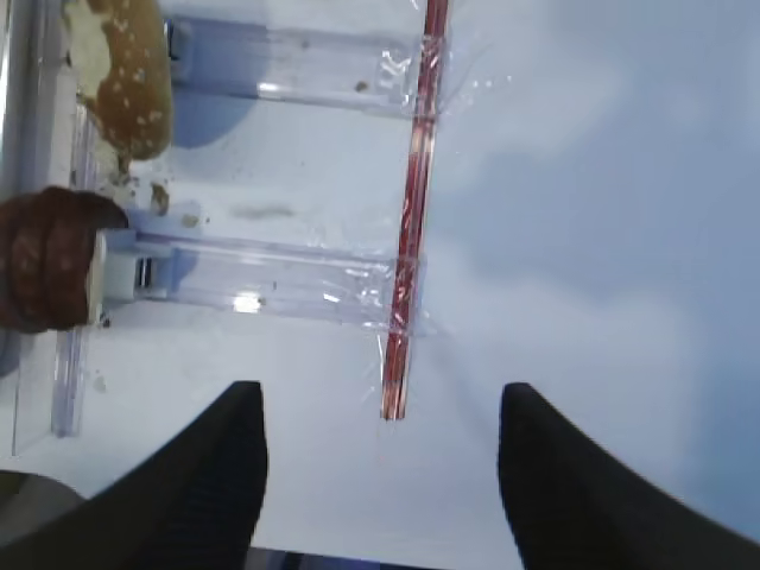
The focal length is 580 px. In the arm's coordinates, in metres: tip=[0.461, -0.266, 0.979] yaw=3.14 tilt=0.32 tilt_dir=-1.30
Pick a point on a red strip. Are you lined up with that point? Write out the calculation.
Red strip: pixel (423, 127)
Going straight down, the gripper lands at: (411, 309)
Gap right in the picture ≈ 0.005 m
Gap up in the picture ≈ 0.090 m
Picture right, in the arm's axes = (cos(yaw), sin(yaw)) = (cos(3.14), sin(3.14)) = (-1.000, 0.002)
Picture up, in the arm's axes = (-sin(yaw), cos(yaw)) = (-0.002, -1.000)
Move = gap right · picture right + gap up · picture up = 0.005 · (-1.000, 0.002) + 0.090 · (-0.002, -1.000) = (-0.005, -0.090) m
Target = tip + move = (0.461, -0.266) + (-0.005, -0.090) = (0.456, -0.356) m
Length of the move = √((-0.005)² + (-0.090)²) = 0.090 m
Lined up (within 0.02 m)? 0.090 ≥ 0.02, so no
